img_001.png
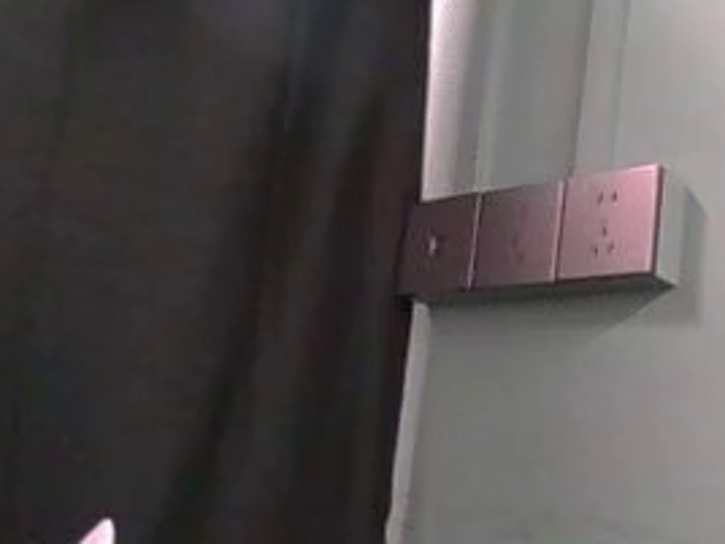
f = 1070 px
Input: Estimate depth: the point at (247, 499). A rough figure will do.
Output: 0.90 m
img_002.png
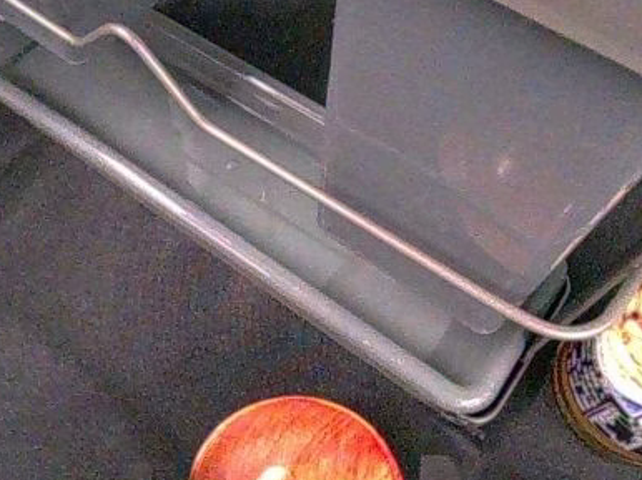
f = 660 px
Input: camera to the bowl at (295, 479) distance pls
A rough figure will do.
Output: 0.19 m
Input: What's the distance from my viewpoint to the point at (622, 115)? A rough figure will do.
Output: 0.10 m
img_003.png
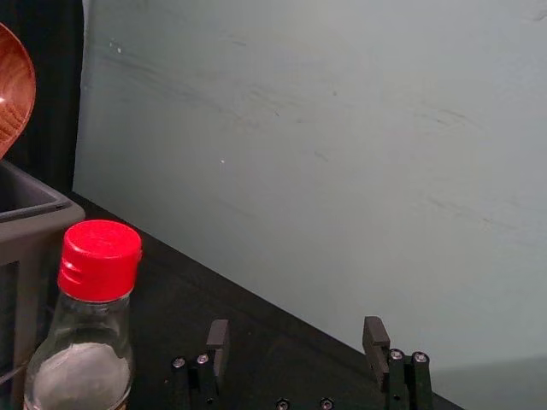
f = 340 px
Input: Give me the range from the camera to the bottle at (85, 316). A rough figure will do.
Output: 0.14 m
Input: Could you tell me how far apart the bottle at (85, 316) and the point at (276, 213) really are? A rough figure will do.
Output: 0.59 m
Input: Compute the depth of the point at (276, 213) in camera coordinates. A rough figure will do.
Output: 0.72 m
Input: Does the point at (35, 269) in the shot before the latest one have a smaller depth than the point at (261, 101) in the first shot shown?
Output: yes
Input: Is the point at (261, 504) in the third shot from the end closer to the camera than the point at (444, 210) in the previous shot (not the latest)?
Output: no
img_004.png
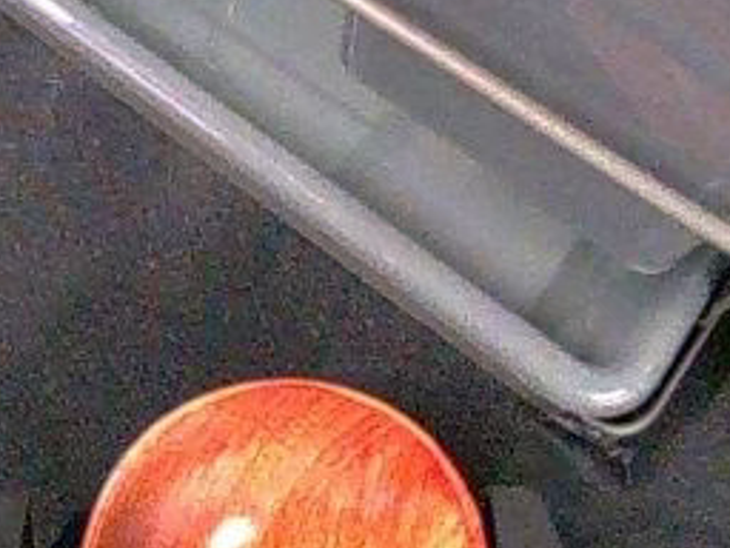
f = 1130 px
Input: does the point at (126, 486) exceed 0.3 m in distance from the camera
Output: no
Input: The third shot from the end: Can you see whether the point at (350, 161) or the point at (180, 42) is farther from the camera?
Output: the point at (180, 42)
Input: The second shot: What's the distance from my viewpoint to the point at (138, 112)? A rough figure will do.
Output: 0.24 m
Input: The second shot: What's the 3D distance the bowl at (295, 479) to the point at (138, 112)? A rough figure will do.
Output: 0.15 m
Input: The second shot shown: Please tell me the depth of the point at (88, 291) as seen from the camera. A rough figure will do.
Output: 0.22 m
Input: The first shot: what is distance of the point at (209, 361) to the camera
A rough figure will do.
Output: 0.90 m
